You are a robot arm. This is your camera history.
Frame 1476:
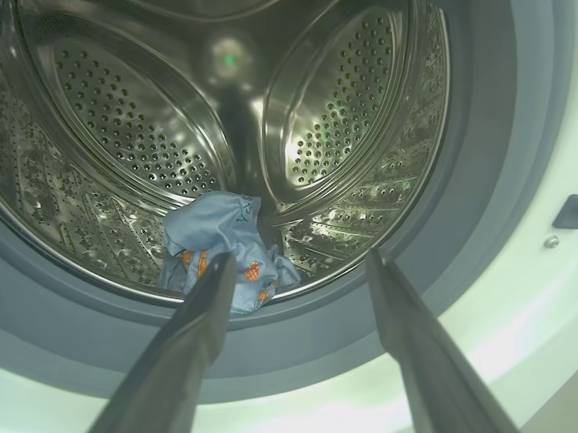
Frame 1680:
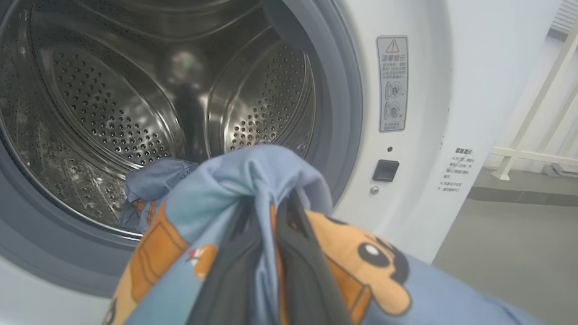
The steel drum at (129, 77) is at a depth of 52cm.
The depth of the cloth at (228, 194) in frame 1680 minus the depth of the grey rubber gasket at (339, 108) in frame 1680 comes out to -16cm.
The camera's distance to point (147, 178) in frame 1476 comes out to 53cm.
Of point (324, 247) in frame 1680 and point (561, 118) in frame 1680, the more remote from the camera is point (561, 118) in frame 1680.
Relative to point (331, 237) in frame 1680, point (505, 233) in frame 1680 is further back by 115cm.
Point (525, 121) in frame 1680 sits 156cm from the camera.
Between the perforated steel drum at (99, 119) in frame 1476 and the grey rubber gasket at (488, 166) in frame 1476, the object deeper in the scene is the perforated steel drum.
